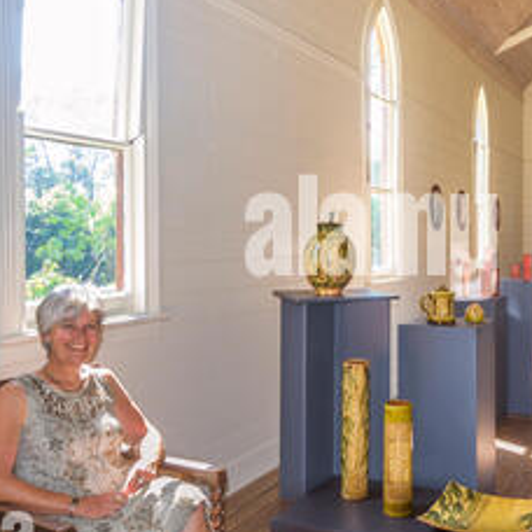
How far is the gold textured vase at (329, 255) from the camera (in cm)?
332.4
